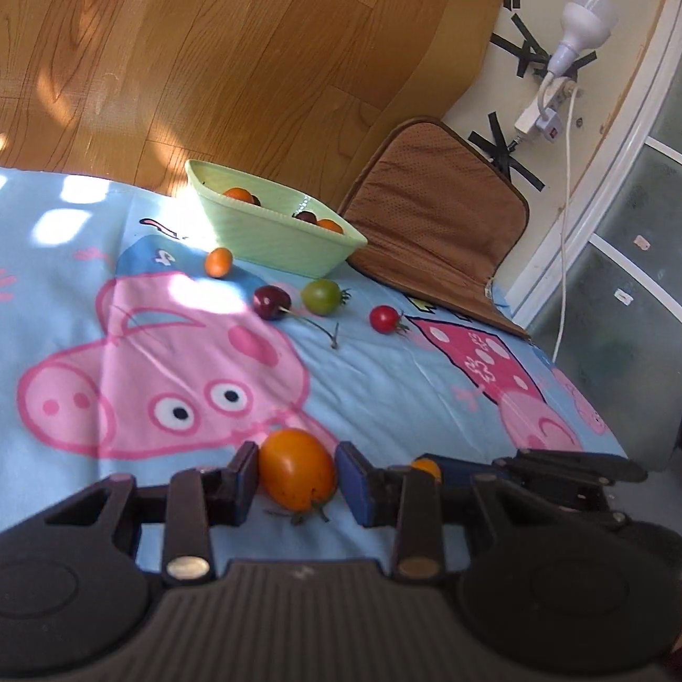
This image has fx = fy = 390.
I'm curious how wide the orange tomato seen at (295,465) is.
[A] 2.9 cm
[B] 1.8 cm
A
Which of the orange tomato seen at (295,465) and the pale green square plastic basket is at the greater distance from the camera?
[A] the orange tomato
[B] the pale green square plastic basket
B
